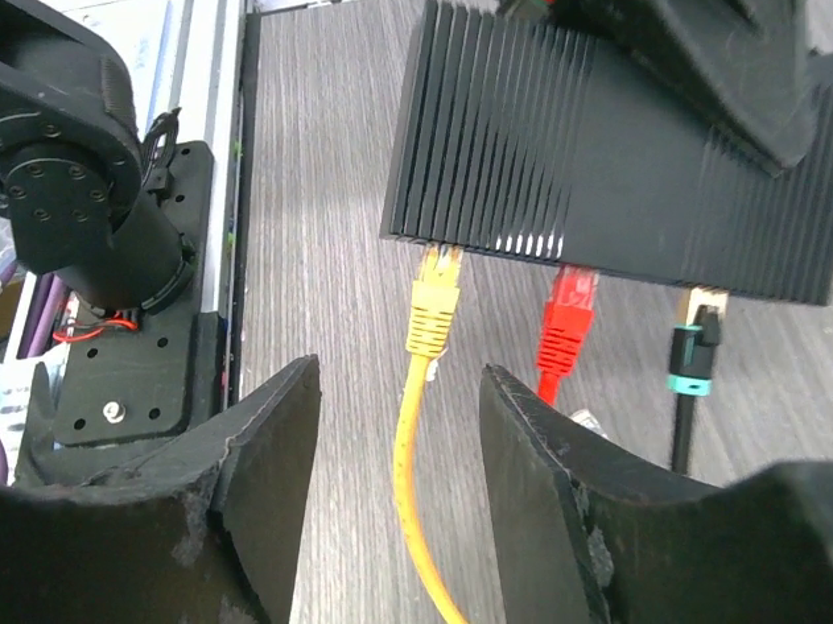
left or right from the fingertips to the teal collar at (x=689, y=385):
right
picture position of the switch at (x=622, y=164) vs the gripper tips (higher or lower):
higher
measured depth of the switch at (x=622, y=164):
16.5 centimeters
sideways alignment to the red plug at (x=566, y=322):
right by 5.3 centimeters
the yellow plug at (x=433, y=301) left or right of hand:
right
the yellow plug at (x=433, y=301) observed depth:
16.7 centimeters
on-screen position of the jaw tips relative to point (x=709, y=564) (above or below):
above
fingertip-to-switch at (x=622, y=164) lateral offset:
right by 6.6 centimeters
